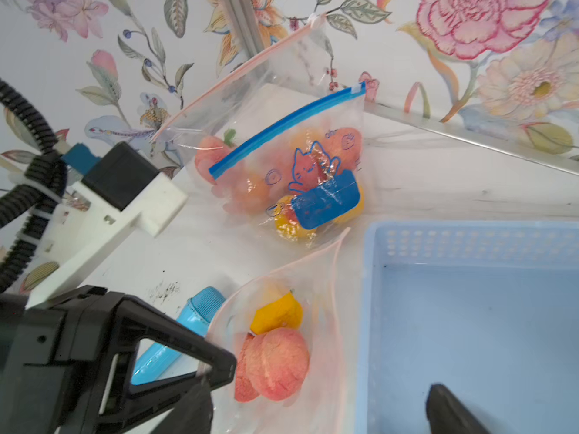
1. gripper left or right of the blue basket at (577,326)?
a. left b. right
a. left
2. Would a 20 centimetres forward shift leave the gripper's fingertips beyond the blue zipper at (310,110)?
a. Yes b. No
b. No
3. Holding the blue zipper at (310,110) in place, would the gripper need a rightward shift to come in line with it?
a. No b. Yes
a. No
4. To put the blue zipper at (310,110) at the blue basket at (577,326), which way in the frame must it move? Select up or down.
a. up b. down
b. down
